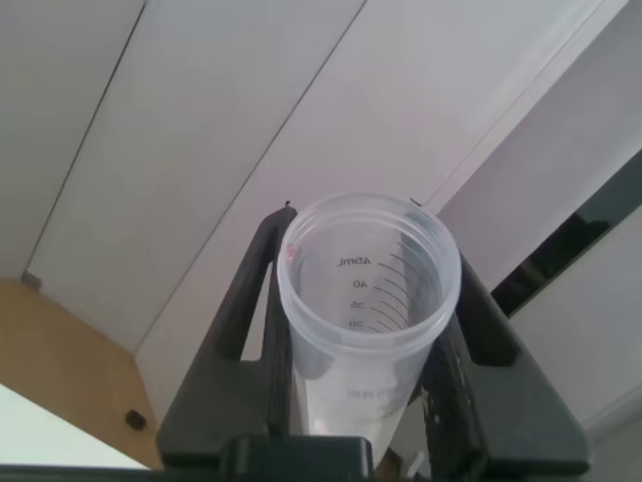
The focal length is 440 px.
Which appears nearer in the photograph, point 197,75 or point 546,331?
point 197,75

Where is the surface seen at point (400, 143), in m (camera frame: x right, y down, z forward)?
(0.147, -0.180, 0.810)

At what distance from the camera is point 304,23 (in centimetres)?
92.0

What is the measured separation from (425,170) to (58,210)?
0.985 meters

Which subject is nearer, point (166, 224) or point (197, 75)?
point (197, 75)

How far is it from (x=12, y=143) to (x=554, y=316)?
153.5cm

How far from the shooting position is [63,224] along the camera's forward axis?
1.175m

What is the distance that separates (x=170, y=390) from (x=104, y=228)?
18.49 inches

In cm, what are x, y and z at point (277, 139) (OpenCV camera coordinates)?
(-10.2, -23.6, 101.6)

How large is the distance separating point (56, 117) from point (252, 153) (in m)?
0.473

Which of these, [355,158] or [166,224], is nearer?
[355,158]

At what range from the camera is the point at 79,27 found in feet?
3.017

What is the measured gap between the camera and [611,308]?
49.53 inches

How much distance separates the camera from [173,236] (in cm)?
114.0

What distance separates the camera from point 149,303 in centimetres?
122.0

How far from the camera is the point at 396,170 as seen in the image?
0.807 meters

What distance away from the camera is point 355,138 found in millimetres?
876
